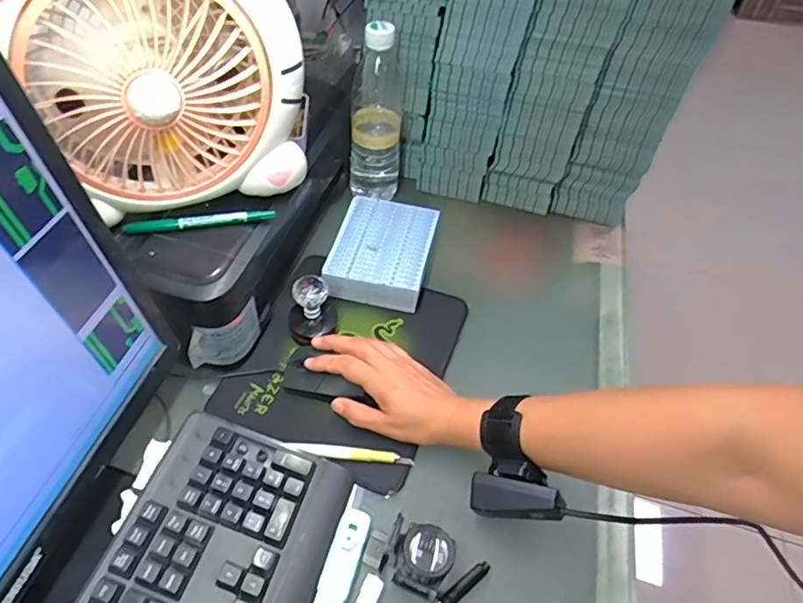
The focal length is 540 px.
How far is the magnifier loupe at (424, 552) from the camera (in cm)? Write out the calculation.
Edge pixels: (433, 524), (407, 589)
Real size parallel to the image plane ≈ 5.5 cm
Size in pixels = √((433 − 407)² + (589 − 524)²) = 70 px
Distance from the camera = focal length × real size / size in pixels = 540 × 5.5 / 70 = 42.4 cm
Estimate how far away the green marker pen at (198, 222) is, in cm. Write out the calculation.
Edge pixels: (120, 230), (275, 214)
Real size parallel to the image plane ≈ 15.1 cm
Size in pixels = √((275 − 120)² + (230 − 214)²) = 156 px
Distance from the camera = focal length × real size / size in pixels = 540 × 15.1 / 156 = 52.3 cm
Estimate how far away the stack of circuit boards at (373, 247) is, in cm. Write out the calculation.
Edge pixels: (393, 201), (367, 304)
Real size parallel to the image plane ≈ 12.8 cm
Size in pixels = √((393 − 367)² + (304 − 201)²) = 106 px
Distance from the camera = focal length × real size / size in pixels = 540 × 12.8 / 106 = 65.2 cm
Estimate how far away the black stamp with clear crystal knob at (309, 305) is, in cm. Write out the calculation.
Edge pixels: (308, 274), (308, 343)
Real size parallel to the image plane ≈ 7.3 cm
Size in pixels = 343 − 274 = 69 px
Distance from the camera = focal length × real size / size in pixels = 540 × 7.3 / 69 = 57.1 cm
